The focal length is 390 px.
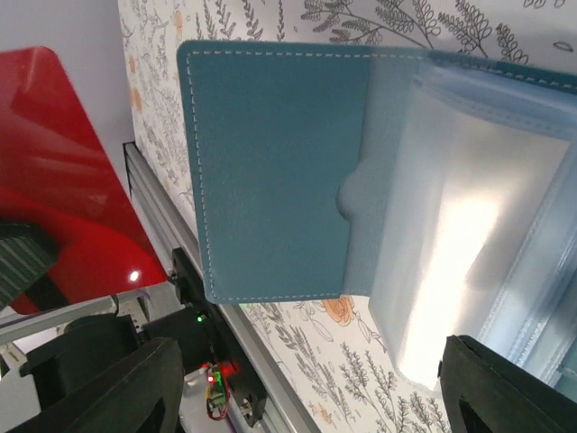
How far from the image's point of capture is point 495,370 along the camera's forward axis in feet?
0.23

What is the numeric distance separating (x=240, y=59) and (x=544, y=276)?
0.10 metres

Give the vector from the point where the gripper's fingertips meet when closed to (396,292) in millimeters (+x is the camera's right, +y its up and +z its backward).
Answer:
(32, 7, -42)

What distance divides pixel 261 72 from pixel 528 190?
81mm

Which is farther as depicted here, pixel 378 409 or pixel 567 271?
pixel 378 409

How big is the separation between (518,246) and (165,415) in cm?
9.4

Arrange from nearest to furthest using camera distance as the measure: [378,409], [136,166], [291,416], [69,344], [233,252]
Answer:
[233,252]
[378,409]
[291,416]
[69,344]
[136,166]

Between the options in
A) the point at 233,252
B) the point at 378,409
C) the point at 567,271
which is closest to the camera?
the point at 567,271

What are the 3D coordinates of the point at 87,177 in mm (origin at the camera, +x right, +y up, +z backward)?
(-58, 11, -114)

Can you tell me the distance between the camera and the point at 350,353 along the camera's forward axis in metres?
0.21

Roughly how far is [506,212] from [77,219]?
0.403ft

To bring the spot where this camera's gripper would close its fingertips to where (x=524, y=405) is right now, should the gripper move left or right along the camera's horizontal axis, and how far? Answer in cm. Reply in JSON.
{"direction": "right", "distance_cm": 3.1}

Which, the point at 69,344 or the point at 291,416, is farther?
the point at 69,344

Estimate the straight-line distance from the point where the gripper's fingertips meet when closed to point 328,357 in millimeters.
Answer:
147

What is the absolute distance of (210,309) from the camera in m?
0.39

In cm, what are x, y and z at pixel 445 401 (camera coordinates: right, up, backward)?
(3.9, -4.6, -9.4)

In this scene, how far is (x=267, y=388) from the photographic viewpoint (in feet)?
1.07

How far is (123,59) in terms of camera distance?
0.48 m

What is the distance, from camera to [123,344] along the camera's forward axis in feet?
1.12

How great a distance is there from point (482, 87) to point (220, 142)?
7.9 centimetres

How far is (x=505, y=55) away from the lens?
0.10m

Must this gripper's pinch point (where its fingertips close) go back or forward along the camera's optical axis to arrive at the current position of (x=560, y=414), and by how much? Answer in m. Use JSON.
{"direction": "back", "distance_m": 0.041}

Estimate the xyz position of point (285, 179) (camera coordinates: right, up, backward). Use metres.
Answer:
(-0.001, 0.013, -0.137)

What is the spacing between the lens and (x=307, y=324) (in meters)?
0.24

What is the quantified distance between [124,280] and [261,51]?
0.09 meters

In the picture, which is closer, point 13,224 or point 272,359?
point 13,224

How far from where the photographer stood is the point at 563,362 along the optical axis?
0.305 feet
